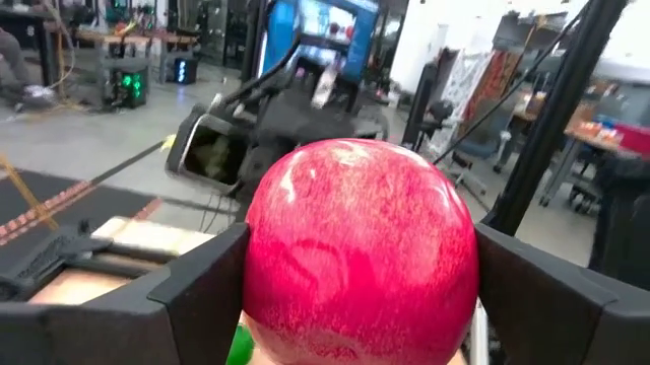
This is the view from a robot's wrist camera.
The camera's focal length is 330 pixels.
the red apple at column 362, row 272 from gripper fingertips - 2.9 centimetres
